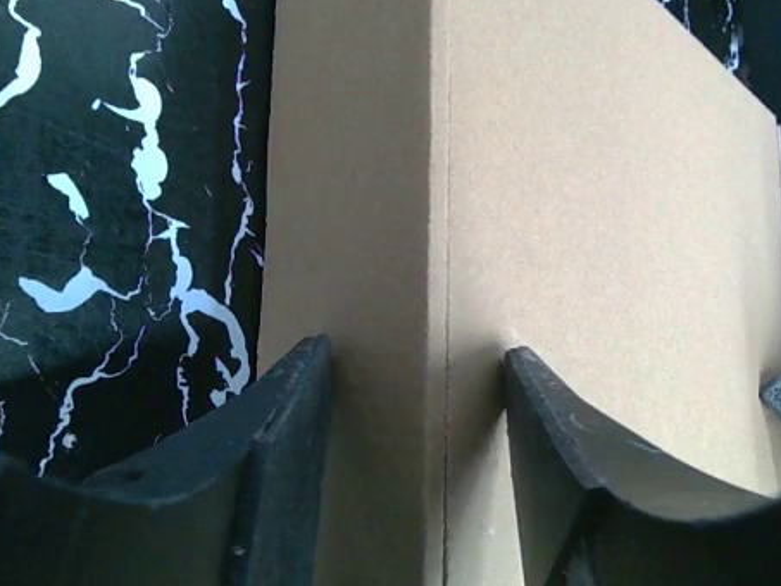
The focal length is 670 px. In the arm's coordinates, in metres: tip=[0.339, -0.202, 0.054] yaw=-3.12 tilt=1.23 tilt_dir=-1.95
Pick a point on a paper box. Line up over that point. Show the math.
Paper box: at (518, 159)
Where the gripper would land: (421, 363)
Gap right in the picture ~ 0.015 m
Gap up in the picture ~ 0.048 m
Picture right, in the arm's axes = (cos(yaw), sin(yaw)) = (cos(-3.12), sin(-3.12)) = (-1.000, -0.022)
Picture up, in the arm's axes = (-sin(yaw), cos(yaw)) = (0.022, -1.000)
Move = gap right * picture right + gap up * picture up = 0.015 * (-1.000, -0.022) + 0.048 * (0.022, -1.000) = (-0.014, -0.048) m
Goal = tip + move = (0.339, -0.202) + (-0.014, -0.048) = (0.325, -0.250) m
Distance to move = sqrt((-0.014)**2 + (-0.048)**2) = 0.050 m
Already lined up (within 0.02 m)? 0.050 >= 0.02, so no
